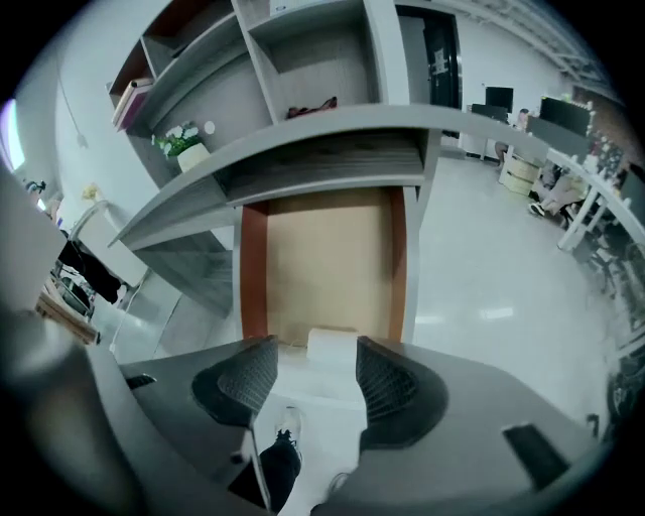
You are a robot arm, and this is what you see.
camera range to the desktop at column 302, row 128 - 58 millimeters
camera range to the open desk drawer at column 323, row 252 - 184 millimeters
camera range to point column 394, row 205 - 145 millimeters
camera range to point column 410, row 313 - 112 millimeters
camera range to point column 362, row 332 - 170 millimeters
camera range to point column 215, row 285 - 710 millimeters
